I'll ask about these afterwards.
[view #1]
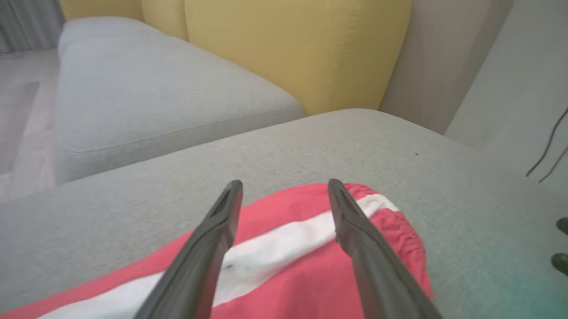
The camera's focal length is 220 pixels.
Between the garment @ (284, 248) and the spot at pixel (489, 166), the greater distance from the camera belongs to the spot at pixel (489, 166).
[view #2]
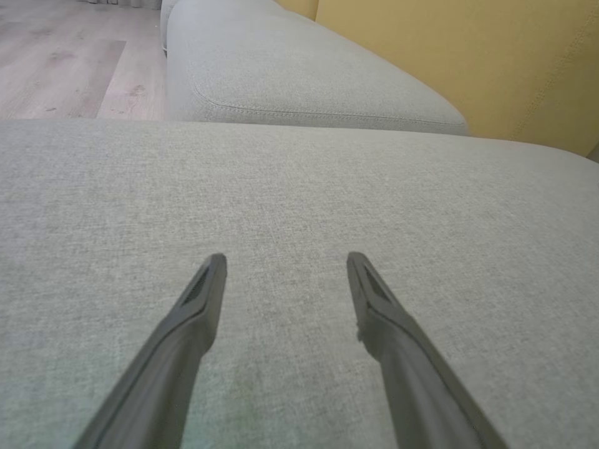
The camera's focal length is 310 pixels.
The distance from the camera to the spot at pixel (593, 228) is 249 mm.
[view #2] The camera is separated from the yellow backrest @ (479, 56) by 655 mm.
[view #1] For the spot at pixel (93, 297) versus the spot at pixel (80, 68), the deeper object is the spot at pixel (80, 68).
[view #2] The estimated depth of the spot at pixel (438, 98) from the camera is 636 mm.
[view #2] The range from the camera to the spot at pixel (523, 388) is 125 mm.
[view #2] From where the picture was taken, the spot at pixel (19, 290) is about 111 mm away.
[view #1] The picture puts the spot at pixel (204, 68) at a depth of 659 mm.
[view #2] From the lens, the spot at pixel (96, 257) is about 130 mm away.
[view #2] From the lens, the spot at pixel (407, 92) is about 589 mm away.
